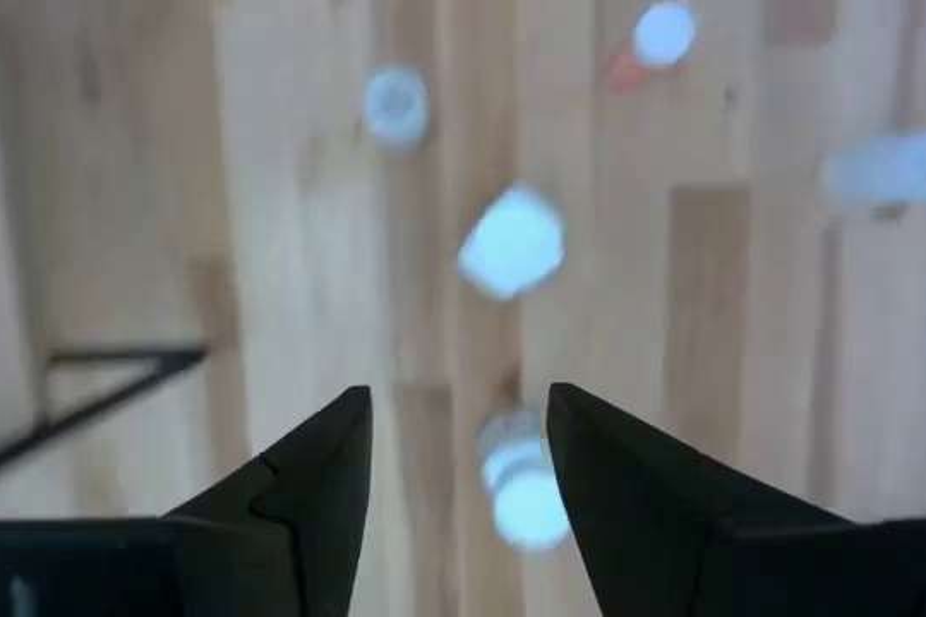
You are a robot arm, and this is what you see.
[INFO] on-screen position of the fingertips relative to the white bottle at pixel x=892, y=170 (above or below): below
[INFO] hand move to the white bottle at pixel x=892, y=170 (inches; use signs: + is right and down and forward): (9, -1, 7)
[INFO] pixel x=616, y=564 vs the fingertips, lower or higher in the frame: lower
